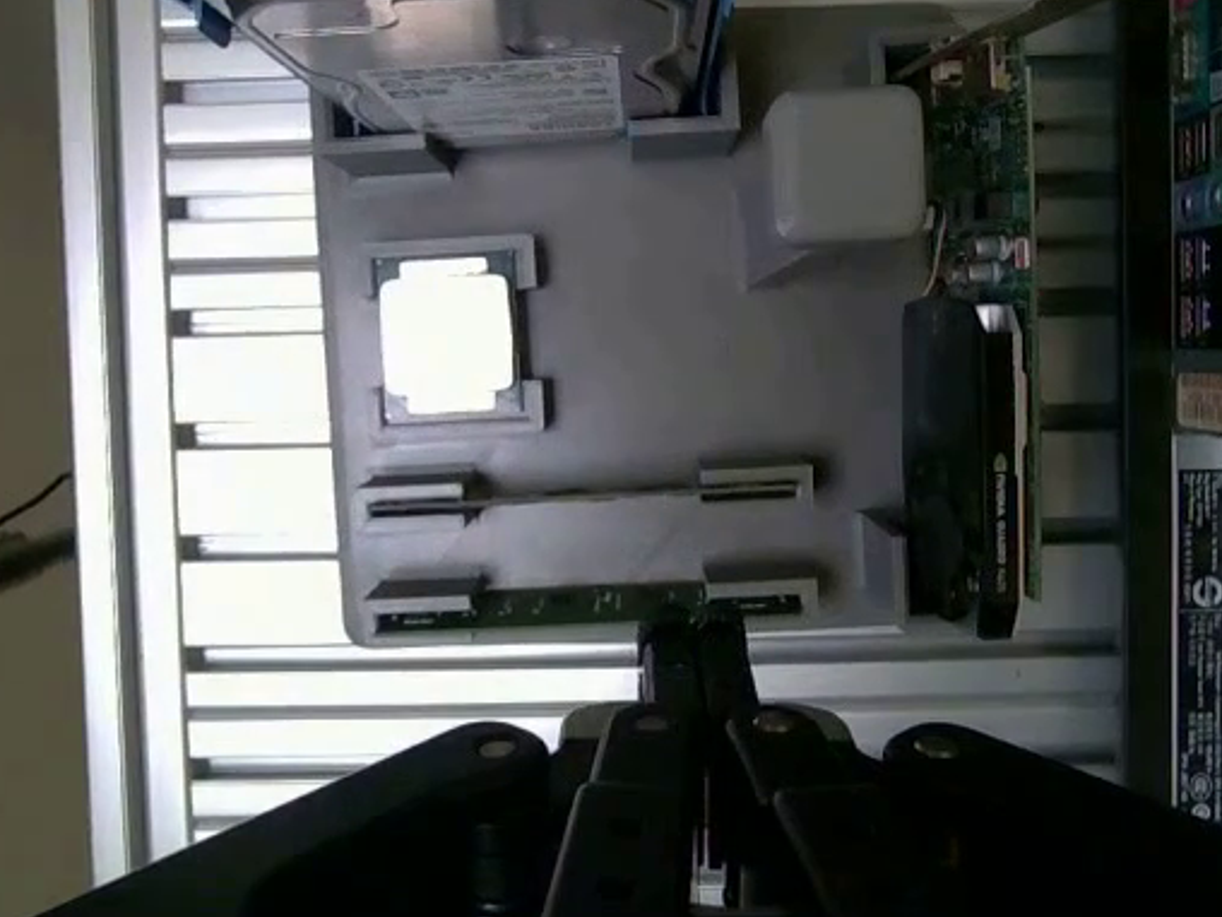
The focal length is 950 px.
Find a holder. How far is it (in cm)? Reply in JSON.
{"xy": [643, 374], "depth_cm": 31.7}
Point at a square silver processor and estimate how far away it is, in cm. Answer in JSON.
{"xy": [448, 330], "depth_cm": 30.6}
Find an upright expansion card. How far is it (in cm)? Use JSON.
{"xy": [982, 398], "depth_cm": 24.5}
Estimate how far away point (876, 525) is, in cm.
30.1
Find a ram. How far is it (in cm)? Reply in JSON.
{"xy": [535, 602], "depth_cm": 31.3}
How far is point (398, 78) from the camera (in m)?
0.226
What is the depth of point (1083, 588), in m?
0.321
